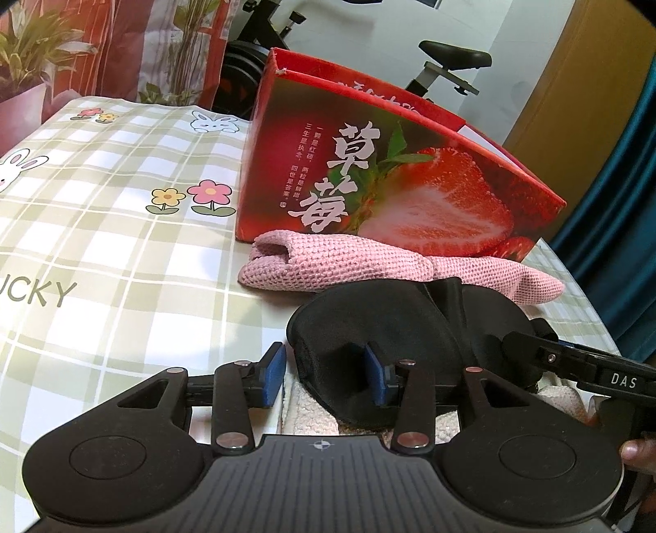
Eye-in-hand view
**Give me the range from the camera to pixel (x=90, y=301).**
~5.8 in

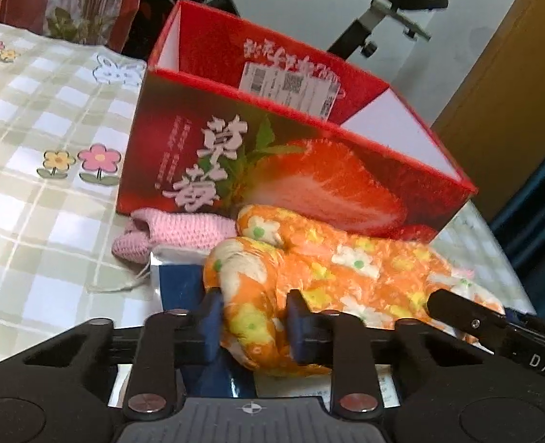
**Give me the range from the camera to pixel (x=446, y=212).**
~12.8 in

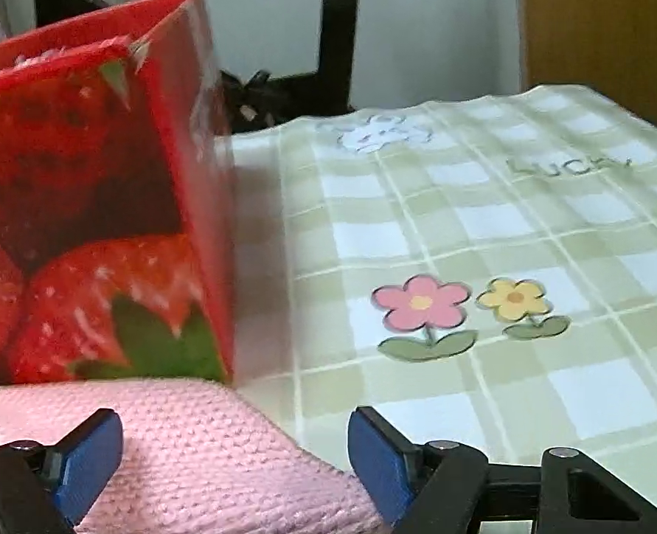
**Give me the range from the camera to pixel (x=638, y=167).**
~12.4 in

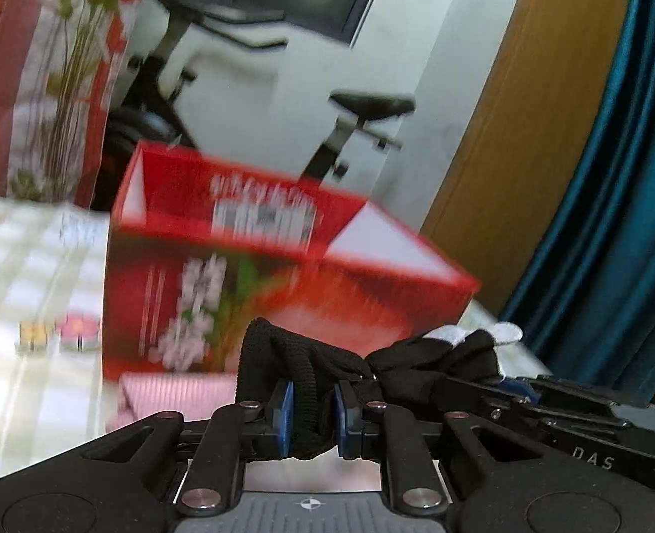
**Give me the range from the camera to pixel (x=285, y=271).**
~9.5 in

